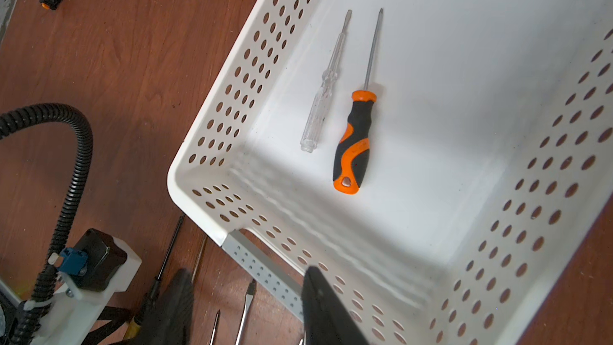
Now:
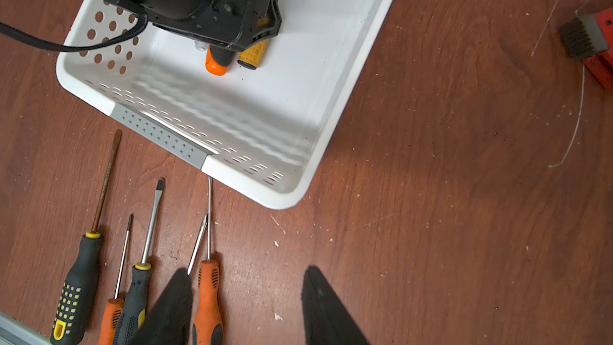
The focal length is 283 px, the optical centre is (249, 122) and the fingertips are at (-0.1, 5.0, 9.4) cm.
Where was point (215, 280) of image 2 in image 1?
out of view
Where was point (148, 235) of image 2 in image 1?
[237, 339]
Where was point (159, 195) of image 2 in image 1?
[250, 300]
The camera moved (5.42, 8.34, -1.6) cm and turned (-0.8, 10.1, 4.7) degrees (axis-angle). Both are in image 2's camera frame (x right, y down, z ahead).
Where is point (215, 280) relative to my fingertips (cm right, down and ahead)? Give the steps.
In image 1: out of view, so can't triangulate
Depth by eye ≈ 24.4 cm
Right of the camera ≈ -2.9 cm
Down from the camera ≈ 12.8 cm
Offset = (right, down, depth) - fingertips = (-2.9, 12.8, 24.4) - (-0.1, 5.0, 9.4) = (-2.8, 7.8, 15.0) cm
If I closed now, would that point be between the fingertips? no
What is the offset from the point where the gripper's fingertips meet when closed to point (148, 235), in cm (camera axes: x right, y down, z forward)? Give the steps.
In image 1: (237, 339)
Lens distortion: small
Without the rotation = (237, 339) rotated by (0.8, -10.1, -4.7) degrees = (205, 339)
Disparity in y = 339 - 235 = 104 px
Pixels from centre = 339 - 122 = 217 px
Depth = (focal length · move down - pixels from centre · move ahead) / disparity = (283 · 8.34 - 217 · (-1.6)) / 104 = (2360.22 - (-347.2)) / 104 = 2707.42 / 104 = 26.0 cm
Right of the camera ≈ -9.3 cm
Down from the camera ≈ 9.7 cm
Offset = (right, down, depth) - fingertips = (-9.3, 9.7, 26.0) - (-0.1, 5.0, 9.4) = (-9.2, 4.7, 16.6) cm
If I closed now, would that point be between the fingertips? no
